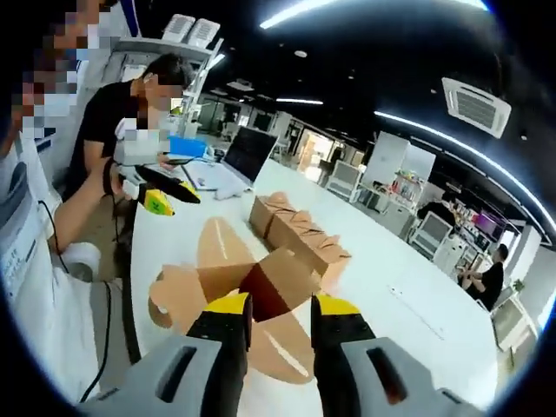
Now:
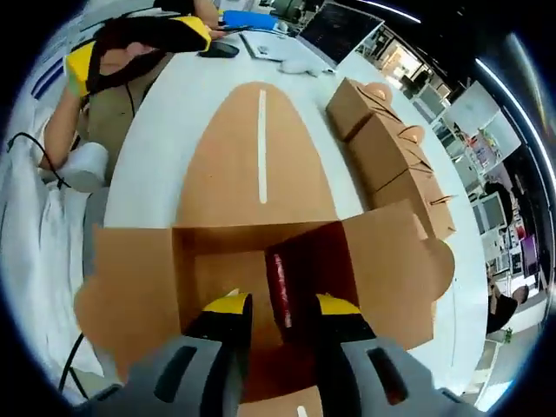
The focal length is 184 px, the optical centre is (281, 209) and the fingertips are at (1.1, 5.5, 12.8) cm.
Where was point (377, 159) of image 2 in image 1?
[283, 240]
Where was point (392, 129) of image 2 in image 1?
[286, 219]
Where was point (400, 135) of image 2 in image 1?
[291, 220]
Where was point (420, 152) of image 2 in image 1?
[310, 225]
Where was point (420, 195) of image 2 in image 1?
[309, 246]
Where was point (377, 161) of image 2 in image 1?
[283, 241]
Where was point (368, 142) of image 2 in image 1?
[276, 232]
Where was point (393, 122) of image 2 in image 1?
[289, 215]
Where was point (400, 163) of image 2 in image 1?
[294, 236]
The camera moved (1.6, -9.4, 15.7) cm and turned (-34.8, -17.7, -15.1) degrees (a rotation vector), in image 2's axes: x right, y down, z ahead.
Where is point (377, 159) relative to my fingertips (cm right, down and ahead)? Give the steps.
Same point in image 1: (283, 240)
Lens distortion: too large to triangulate
Depth ≈ 22.3 cm
Right of the camera ≈ 13.4 cm
Down from the camera ≈ -7.0 cm
Offset = (right, down, depth) − fingertips = (13.4, -7.0, 22.3) − (1.1, 5.5, 12.8) = (12.3, -12.5, 9.5) cm
Between the fingers? no
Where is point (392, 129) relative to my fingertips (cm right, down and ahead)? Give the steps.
Same point in image 1: (286, 219)
Lens distortion: too large to triangulate
Depth ≈ 20.2 cm
Right of the camera ≈ 15.4 cm
Down from the camera ≈ -11.2 cm
Offset = (right, down, depth) − fingertips = (15.4, -11.2, 20.2) − (1.1, 5.5, 12.8) = (14.3, -16.7, 7.4) cm
Between the fingers? no
